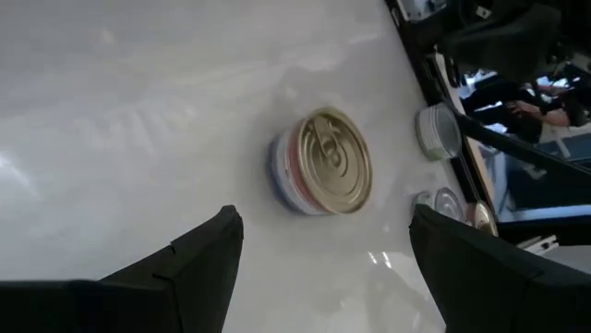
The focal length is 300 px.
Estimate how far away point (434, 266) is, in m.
0.089
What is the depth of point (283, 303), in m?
0.225
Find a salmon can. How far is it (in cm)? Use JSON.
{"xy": [319, 163], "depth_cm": 22.5}
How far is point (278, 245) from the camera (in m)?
0.234
